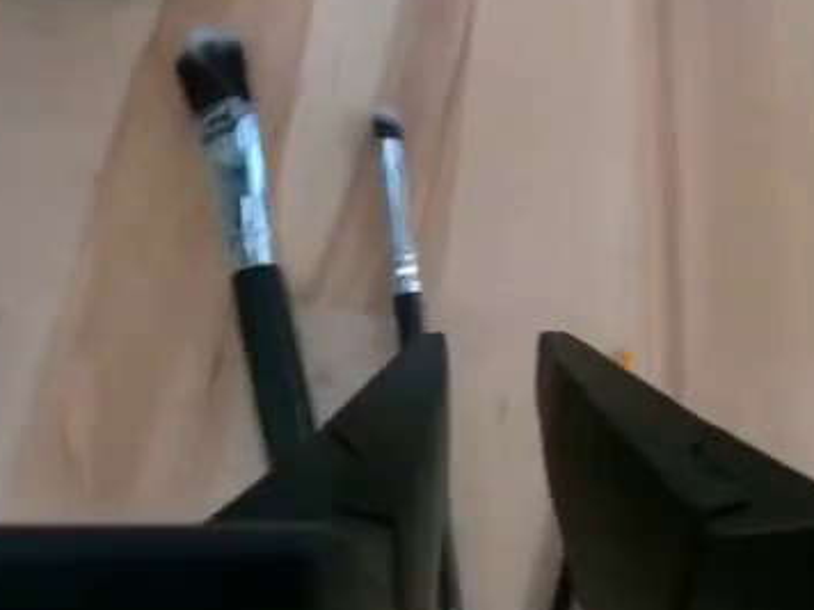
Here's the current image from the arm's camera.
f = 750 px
lateral gap from the fingertips to the silver ferrule at (229,122) - Left by 6.2 centimeters.
the silver ferrule at (229,122) ahead of fingertips along the approach axis - 8.5 centimeters.
hand-cam up/down offset from the tool axis to the silver ferrule at (229,122) - Up by 2.0 centimeters.
